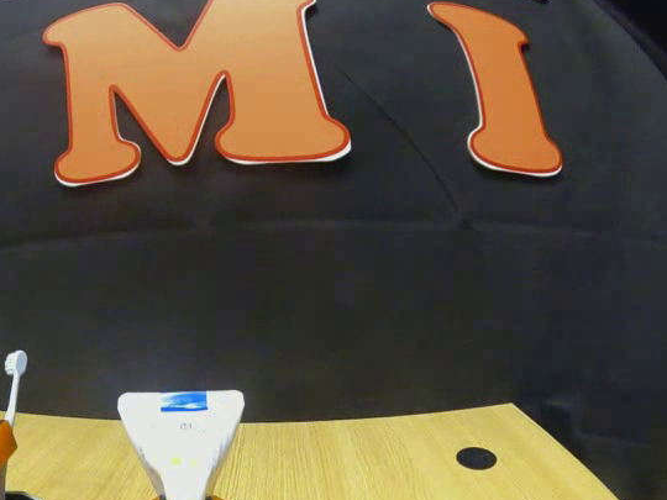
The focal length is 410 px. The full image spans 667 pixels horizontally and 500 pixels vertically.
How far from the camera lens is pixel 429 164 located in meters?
0.461

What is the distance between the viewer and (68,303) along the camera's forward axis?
1.395 feet

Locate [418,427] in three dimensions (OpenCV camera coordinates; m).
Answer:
(0.131, 0.252, 0.476)

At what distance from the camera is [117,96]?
405mm

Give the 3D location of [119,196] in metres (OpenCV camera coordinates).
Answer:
(-0.246, -0.082, 0.420)

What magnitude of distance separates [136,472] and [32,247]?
36.0cm

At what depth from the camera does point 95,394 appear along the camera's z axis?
443 millimetres

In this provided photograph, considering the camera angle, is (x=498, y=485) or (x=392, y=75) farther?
(x=392, y=75)

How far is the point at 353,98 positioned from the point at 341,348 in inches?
13.50

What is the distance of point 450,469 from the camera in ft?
1.233

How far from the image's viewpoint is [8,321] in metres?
0.411

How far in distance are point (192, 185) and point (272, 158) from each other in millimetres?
99

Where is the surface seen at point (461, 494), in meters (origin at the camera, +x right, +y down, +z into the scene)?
(0.163, 0.262, 0.327)

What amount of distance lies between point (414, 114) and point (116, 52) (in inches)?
14.58

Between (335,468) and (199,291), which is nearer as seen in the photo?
(335,468)

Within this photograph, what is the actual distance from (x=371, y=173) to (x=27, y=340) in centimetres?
53.0

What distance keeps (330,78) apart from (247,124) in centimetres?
12.1

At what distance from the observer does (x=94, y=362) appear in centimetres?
43.9

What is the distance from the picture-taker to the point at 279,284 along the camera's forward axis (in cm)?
46.0

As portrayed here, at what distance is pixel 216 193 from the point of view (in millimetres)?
435

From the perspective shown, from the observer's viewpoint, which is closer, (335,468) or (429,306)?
(335,468)
